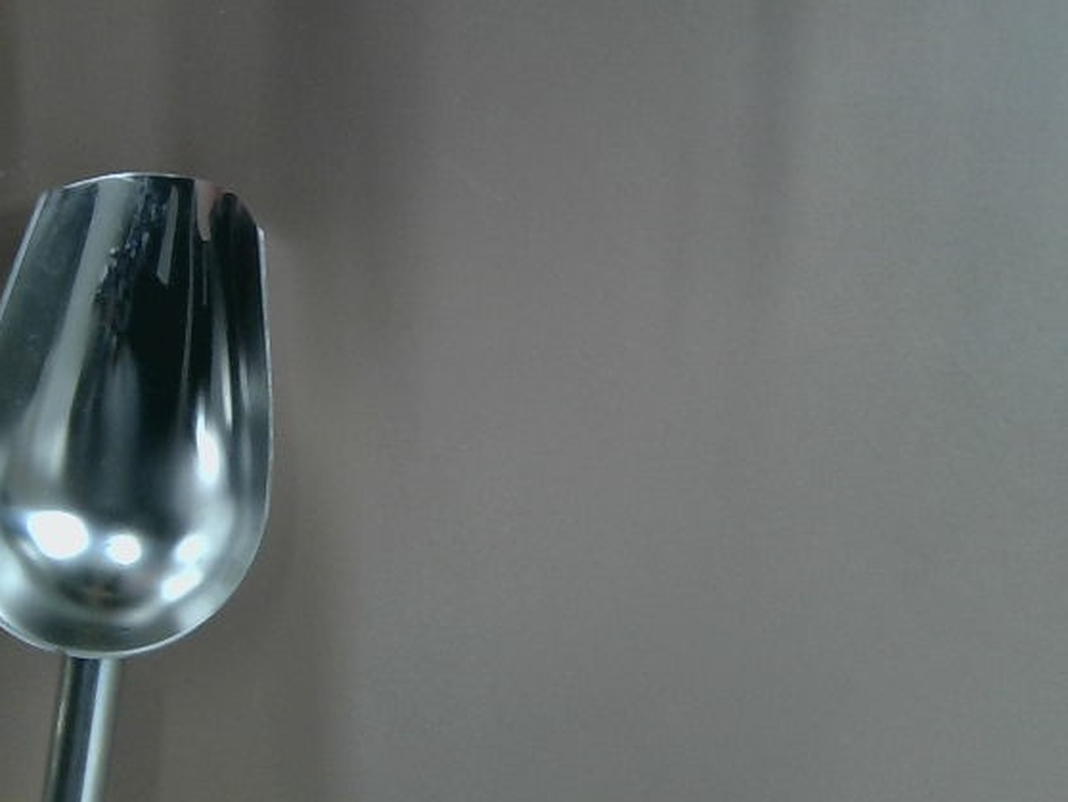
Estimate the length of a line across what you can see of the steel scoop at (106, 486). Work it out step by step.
Real size ≈ 18.1 cm
Edge pixels: (106, 177), (106, 764)
Size in the image = 764 - 177 = 587 px
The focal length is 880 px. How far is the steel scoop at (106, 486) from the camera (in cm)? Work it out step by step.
Depth = focal length · real size / size in the image = 880 · 18.1 / 587 = 27.1 cm
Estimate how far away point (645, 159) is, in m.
0.285
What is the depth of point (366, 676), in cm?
31.3
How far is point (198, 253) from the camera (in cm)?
27.9
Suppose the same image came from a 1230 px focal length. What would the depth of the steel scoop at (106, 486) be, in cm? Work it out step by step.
Depth = focal length · real size / size in the image = 1230 · 18.1 / 587 = 37.9 cm
